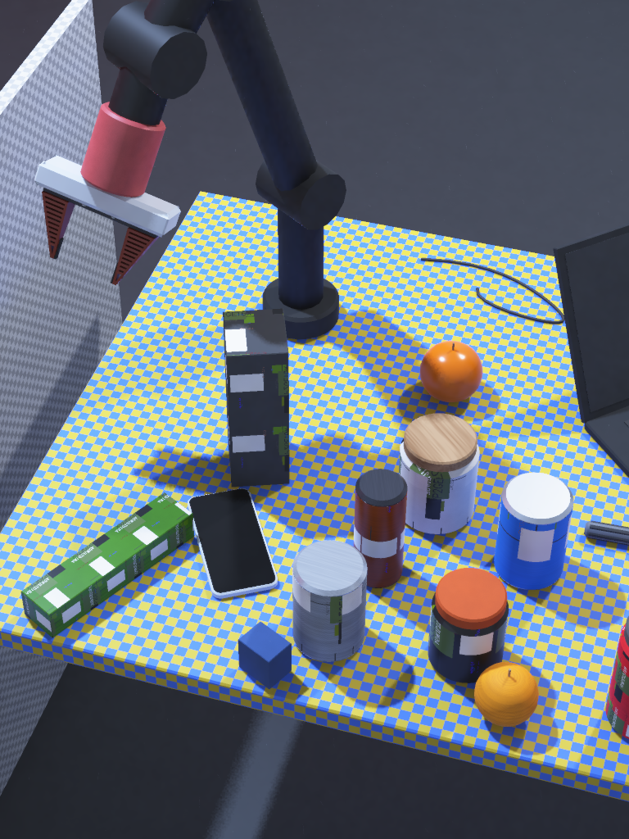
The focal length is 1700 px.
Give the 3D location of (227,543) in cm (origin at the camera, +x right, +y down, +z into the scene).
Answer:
(-9.4, 13.4, 184.0)

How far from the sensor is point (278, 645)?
5.554ft

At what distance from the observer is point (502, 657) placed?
1723mm

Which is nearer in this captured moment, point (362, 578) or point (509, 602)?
point (362, 578)

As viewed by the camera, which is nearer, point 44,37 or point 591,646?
point 591,646

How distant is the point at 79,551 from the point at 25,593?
0.077m

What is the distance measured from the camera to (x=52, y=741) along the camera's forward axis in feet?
8.259

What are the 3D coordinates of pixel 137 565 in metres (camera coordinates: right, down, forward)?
(-0.188, 0.155, 1.803)

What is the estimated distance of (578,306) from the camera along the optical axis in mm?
1934

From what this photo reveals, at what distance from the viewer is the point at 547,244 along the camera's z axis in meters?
3.389

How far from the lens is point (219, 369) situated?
205.5 centimetres

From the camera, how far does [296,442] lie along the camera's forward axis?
6.449 feet

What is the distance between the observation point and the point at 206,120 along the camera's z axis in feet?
12.131

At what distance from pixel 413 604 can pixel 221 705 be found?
0.848 m

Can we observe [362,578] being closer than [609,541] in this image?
Yes

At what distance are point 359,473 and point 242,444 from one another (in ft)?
0.489

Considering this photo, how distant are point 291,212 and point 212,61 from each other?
78.74 inches

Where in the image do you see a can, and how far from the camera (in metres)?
(533, 530), 1.737 metres
